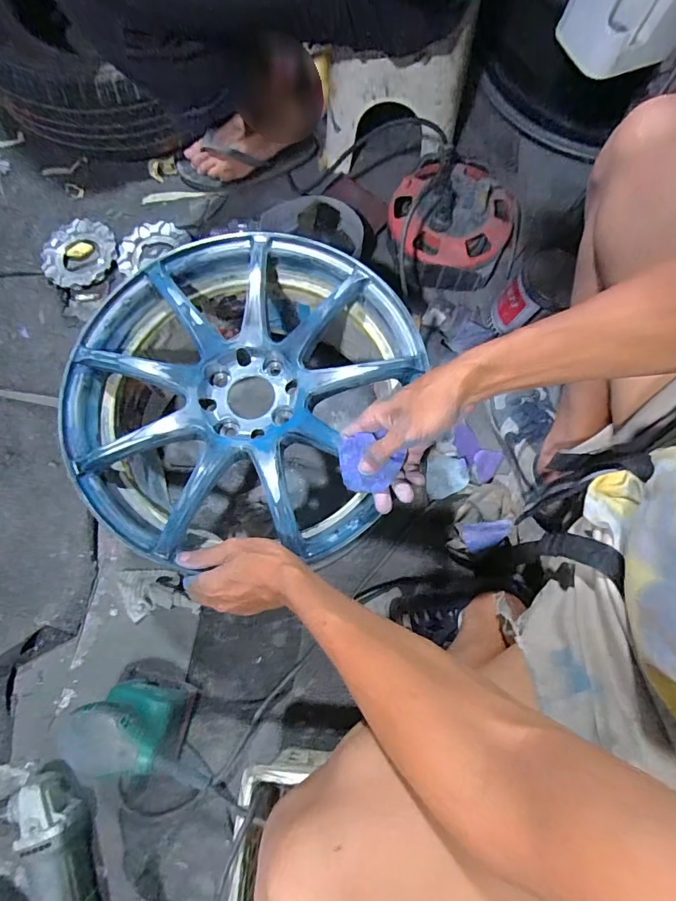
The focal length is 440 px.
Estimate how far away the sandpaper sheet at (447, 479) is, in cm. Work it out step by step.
Edges: (437, 451), (437, 500)
Actual size ≈ 7.4 cm
Apparent size = 500 - 451 = 49 px
Distance = focal length * actual size / apparent size = 440 * 7.4 / 49 = 66.4 cm
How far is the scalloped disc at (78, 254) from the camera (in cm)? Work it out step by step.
Edges: (40, 254), (117, 254)
Actual size ≈ 13.6 cm
Apparent size = 117 - 40 = 77 px
Distance = focal length * actual size / apparent size = 440 * 13.6 / 77 = 77.7 cm
